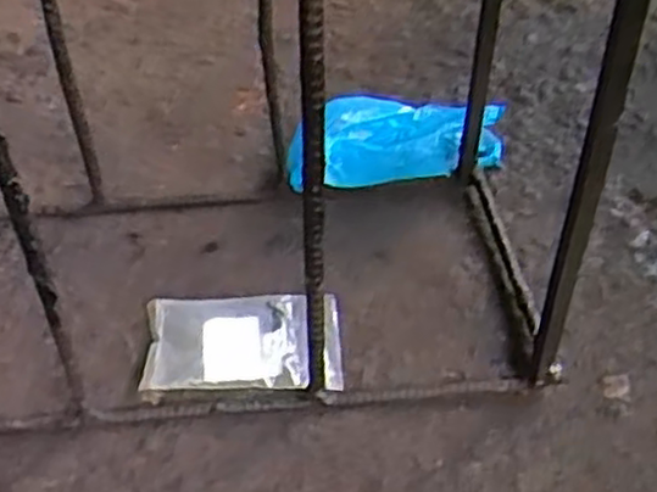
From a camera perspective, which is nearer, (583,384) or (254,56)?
(583,384)

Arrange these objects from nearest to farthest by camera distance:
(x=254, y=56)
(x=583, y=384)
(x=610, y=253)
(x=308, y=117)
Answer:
(x=308, y=117) → (x=583, y=384) → (x=610, y=253) → (x=254, y=56)

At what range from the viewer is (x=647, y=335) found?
0.738 m

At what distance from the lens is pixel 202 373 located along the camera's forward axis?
2.244ft

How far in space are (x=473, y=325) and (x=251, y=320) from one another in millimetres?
181

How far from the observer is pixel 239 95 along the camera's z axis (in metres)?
0.995

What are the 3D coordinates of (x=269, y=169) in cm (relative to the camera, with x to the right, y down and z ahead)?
(-5.7, -7.4, 88.5)

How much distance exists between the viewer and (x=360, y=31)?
3.612ft

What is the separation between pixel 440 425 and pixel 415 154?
262 millimetres

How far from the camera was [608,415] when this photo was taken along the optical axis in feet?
2.236

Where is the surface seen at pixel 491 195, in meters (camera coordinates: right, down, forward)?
(0.153, -0.048, 0.855)

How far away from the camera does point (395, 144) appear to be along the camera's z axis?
0.836 metres

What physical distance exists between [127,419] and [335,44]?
0.561 metres

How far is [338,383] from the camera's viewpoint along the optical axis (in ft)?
2.345

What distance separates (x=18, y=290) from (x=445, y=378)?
0.370 meters

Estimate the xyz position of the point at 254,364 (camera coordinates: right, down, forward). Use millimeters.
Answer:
(-58, 92, 704)

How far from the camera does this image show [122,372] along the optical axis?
0.718 meters

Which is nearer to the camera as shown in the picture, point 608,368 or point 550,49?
point 608,368

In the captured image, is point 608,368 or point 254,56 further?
point 254,56

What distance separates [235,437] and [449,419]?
0.159 meters

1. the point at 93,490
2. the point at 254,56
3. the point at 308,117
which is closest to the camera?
the point at 308,117

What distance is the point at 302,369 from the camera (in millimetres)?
702

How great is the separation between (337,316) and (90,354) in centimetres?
20.1
